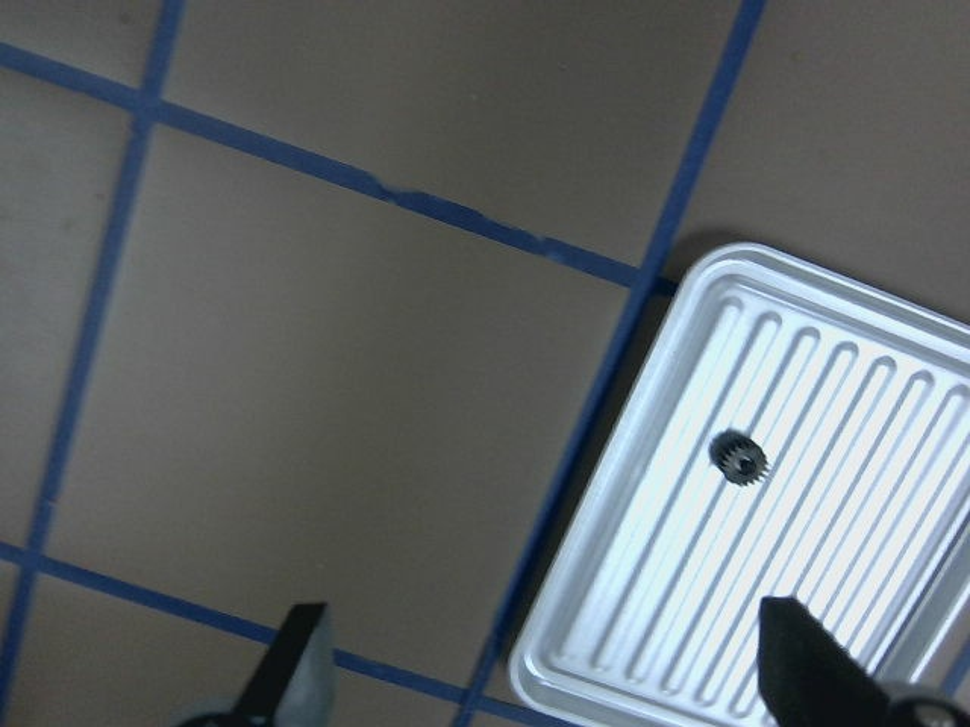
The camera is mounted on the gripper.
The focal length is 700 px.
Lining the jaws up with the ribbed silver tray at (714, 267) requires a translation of 93 mm right and 83 mm up.
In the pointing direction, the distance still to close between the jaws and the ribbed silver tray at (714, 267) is 179 mm.
